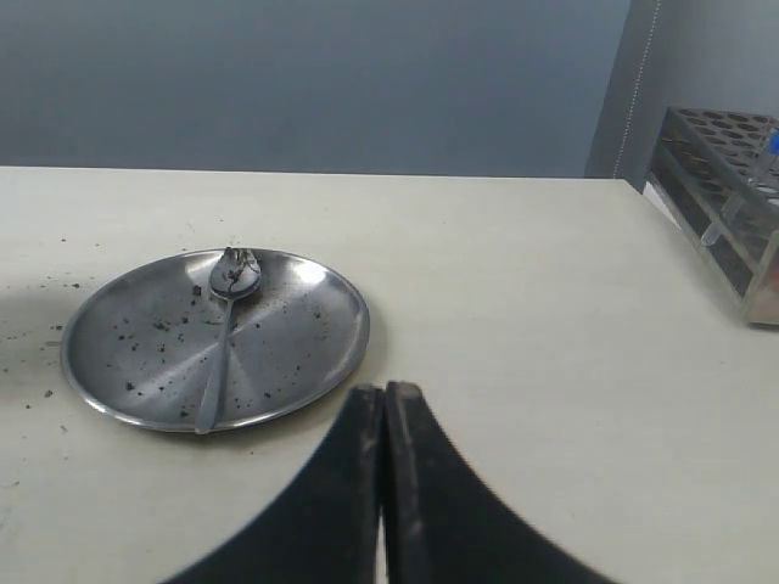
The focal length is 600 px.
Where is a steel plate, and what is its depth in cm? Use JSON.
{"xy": [291, 341], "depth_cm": 42.4}
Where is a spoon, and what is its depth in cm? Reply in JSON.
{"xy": [225, 329], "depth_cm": 42.6}
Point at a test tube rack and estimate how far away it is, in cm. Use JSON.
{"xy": [724, 207], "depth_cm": 53.6}
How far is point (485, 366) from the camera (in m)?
0.426
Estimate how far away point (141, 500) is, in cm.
32.1
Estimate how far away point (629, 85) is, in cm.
94.8
